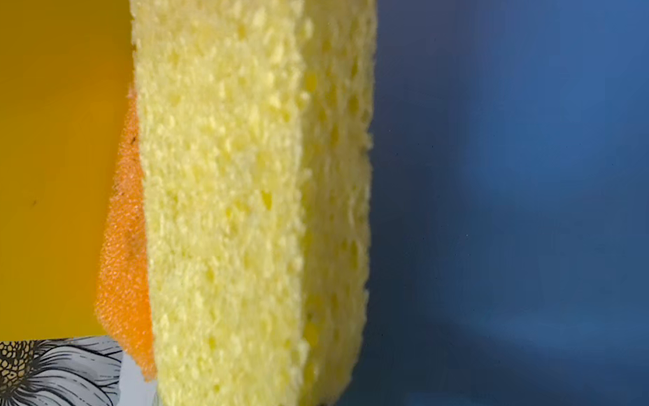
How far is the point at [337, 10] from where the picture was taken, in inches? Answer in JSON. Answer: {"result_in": 3.0}
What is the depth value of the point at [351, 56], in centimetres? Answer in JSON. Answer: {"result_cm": 8.0}
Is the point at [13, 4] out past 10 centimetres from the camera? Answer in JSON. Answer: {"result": true}
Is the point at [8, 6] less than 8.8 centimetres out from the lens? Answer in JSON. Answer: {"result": false}
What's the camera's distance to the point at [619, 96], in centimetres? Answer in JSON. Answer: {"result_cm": 8.7}
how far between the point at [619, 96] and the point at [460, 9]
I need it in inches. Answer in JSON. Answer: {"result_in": 1.6}
